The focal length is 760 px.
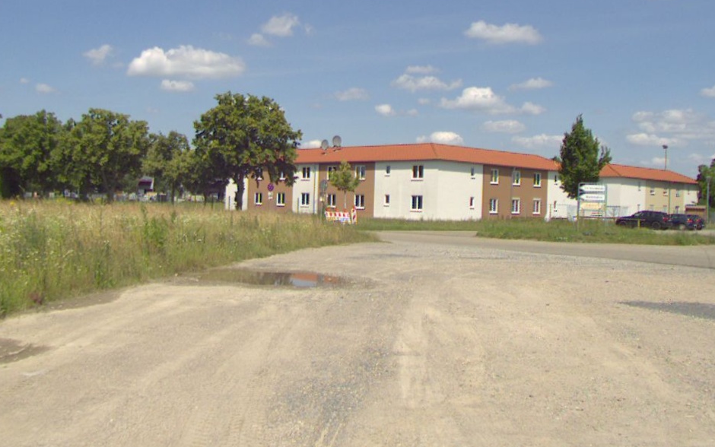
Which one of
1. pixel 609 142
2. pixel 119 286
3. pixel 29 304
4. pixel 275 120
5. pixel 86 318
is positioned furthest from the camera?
pixel 275 120

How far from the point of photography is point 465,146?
254 feet

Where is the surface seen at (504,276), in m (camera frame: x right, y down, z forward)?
(2.93, 1.03, 15.91)

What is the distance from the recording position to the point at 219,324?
8.82m

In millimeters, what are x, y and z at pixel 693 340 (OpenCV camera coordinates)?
(3582, 1201, 8734)

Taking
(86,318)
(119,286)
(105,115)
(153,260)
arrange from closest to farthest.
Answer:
(86,318)
(119,286)
(153,260)
(105,115)

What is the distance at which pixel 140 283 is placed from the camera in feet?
42.2

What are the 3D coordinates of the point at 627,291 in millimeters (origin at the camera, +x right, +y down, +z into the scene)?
(4409, 1075, 13232)

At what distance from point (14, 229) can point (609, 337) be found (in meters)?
9.47

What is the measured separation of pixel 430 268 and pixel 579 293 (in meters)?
4.95

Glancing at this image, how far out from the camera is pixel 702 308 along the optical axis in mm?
11397

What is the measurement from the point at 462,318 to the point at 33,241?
22.5ft

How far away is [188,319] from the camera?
30.1 feet

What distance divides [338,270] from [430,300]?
5431mm

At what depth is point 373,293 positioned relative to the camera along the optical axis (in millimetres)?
12633

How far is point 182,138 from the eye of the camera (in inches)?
2650

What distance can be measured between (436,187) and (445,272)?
53.7 m

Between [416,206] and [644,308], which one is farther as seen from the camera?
[416,206]

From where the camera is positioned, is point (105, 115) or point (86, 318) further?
point (105, 115)

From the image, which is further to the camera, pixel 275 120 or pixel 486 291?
pixel 275 120

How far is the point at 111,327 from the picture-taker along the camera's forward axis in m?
8.38

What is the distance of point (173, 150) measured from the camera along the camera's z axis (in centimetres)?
6650

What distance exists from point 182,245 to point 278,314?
7.07m
